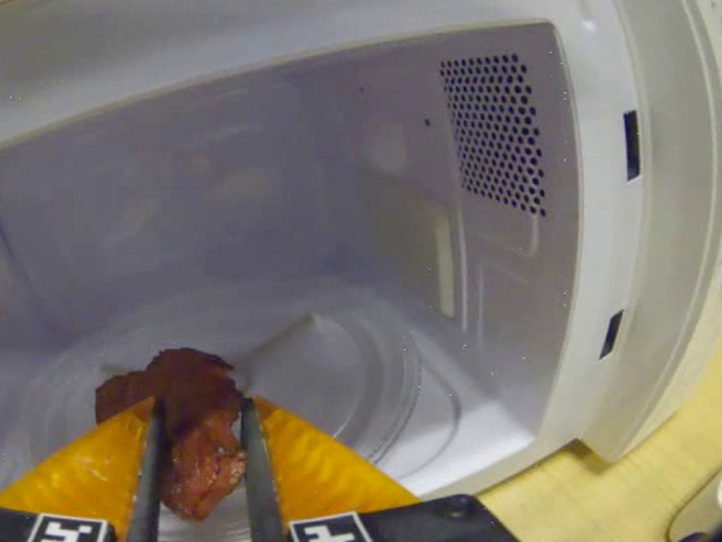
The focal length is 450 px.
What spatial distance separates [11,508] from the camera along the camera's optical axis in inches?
2.18

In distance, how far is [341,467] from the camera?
0.10 m

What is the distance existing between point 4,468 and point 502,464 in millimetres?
254

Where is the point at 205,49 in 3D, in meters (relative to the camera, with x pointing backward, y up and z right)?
(-0.061, 0.042, -0.023)

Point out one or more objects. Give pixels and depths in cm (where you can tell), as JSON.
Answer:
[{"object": "microwave oven", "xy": [293, 3], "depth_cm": 6.2}, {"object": "glass turntable", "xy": [375, 381]}]

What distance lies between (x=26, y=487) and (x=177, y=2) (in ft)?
0.39

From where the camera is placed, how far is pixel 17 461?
0.524 ft

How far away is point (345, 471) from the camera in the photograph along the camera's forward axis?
98 millimetres

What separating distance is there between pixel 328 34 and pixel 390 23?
0.01m

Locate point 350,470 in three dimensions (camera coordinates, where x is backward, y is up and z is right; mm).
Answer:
(-98, -55, 2)

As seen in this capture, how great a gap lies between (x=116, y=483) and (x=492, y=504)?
0.21 meters

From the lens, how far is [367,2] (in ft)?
0.22

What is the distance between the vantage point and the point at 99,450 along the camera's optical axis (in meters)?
0.09

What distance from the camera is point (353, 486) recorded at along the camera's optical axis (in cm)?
9.1

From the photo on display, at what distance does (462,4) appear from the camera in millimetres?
75
